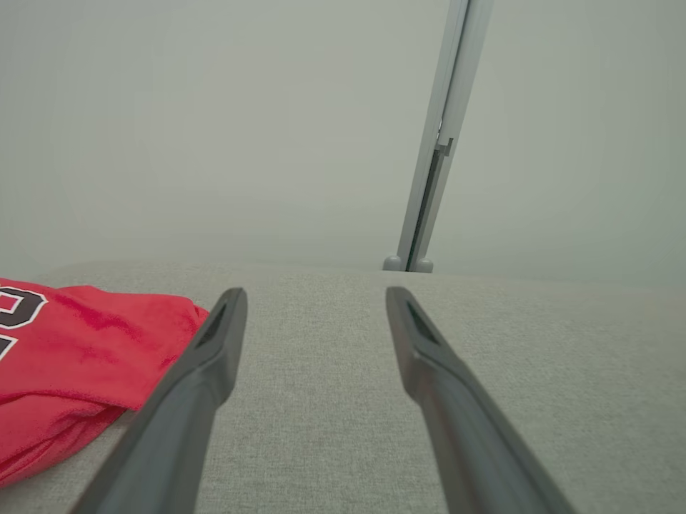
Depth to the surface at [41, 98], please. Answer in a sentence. Seen from the camera, the surface at [41, 98] lies at a depth of 23.6in.
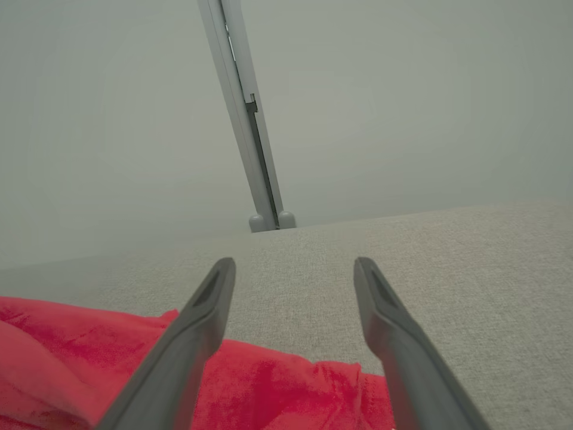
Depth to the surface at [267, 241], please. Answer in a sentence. Seen from the camera, the surface at [267, 241] lies at a depth of 14.3in.
